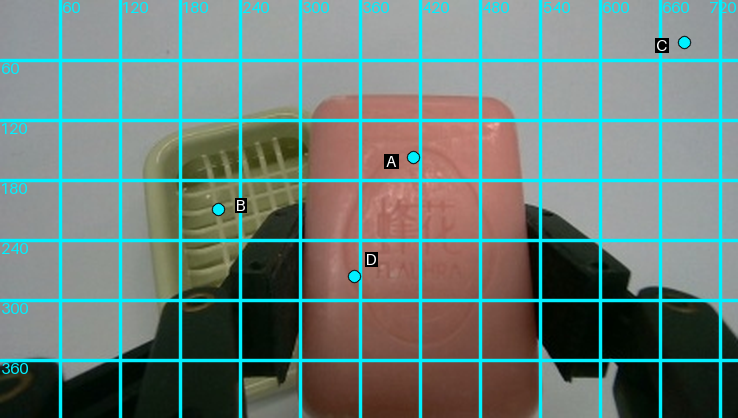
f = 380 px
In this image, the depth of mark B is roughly 0.179 m.
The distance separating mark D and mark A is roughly 0.029 m.
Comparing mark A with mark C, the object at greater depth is mark C.
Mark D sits 0.079 m from the camera.
